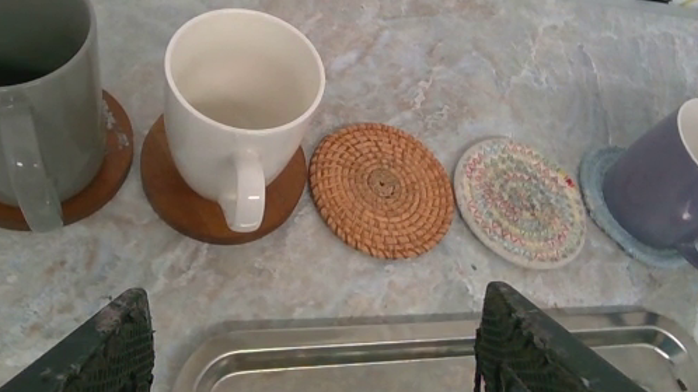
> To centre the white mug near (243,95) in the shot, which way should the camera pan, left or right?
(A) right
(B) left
(B)
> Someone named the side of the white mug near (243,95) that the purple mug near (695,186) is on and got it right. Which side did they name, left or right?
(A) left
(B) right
(B)
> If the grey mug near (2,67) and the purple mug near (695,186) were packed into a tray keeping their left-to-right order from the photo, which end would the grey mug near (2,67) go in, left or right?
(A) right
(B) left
(B)
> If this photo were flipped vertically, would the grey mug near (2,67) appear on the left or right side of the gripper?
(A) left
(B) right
(A)
